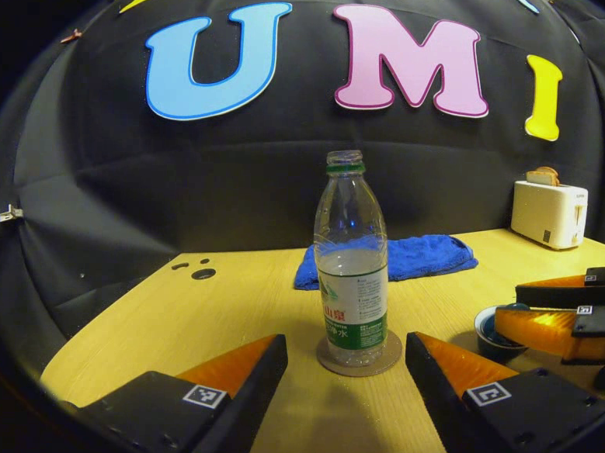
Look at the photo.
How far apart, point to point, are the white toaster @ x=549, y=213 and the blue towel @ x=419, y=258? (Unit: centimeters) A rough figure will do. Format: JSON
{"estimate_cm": 36}

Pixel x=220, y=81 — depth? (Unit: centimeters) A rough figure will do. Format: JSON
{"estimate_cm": 37}

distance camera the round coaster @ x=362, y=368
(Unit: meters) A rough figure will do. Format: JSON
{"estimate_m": 0.20}

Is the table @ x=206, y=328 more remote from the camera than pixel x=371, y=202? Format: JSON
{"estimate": true}

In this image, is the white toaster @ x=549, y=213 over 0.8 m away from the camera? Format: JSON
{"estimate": false}

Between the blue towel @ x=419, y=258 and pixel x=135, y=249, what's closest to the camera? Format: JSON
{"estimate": "blue towel @ x=419, y=258"}

